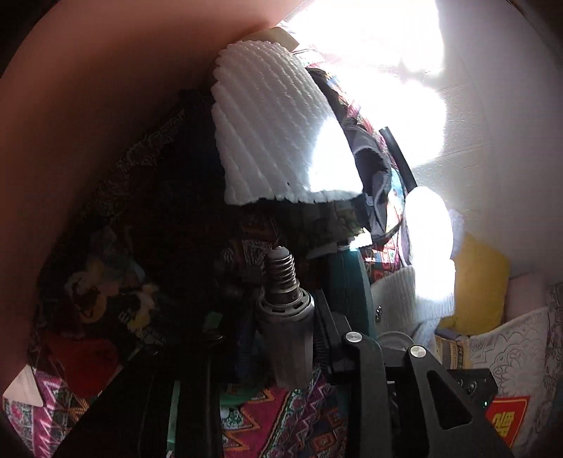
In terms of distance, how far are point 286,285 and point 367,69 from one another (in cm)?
57.5

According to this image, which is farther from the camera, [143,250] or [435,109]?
[435,109]

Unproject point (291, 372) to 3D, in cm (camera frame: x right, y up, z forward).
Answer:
(0.5, -7.2, 10.1)

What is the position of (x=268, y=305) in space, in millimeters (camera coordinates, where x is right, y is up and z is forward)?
(-6, -31, 94)

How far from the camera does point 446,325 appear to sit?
1.872ft

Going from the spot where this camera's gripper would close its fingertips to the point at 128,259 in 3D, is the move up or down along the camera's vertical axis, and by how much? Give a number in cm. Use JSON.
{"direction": "up", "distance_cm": 2.2}

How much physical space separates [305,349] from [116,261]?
4.68 inches

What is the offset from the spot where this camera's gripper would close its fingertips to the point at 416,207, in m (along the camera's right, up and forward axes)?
(0.187, 0.077, 0.128)

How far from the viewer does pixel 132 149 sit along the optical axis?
0.378 ft

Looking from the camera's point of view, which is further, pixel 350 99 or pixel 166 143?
pixel 350 99

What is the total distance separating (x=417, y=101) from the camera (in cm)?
39.5

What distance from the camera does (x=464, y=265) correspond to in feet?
1.83

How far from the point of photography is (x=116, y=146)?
4.14 inches

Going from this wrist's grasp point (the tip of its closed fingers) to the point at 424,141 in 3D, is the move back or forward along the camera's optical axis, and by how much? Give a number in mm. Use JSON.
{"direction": "forward", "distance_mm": 339}

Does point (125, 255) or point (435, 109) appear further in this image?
point (435, 109)

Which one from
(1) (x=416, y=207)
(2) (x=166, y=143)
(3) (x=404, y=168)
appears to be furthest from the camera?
(3) (x=404, y=168)

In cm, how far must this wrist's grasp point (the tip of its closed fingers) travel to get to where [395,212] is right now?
22.7

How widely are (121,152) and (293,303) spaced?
14.5cm

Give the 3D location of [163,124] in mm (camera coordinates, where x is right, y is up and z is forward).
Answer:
(-90, 86, 131)

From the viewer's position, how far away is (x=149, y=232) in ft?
0.39

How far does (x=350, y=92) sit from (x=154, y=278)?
1.958 feet

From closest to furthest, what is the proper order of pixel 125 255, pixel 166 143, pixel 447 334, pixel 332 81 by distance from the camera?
1. pixel 125 255
2. pixel 166 143
3. pixel 332 81
4. pixel 447 334

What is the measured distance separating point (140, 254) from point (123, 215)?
28 mm

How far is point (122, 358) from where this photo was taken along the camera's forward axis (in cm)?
9.0

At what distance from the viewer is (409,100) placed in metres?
0.41

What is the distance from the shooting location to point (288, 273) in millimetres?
93

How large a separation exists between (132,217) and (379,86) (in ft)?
1.94
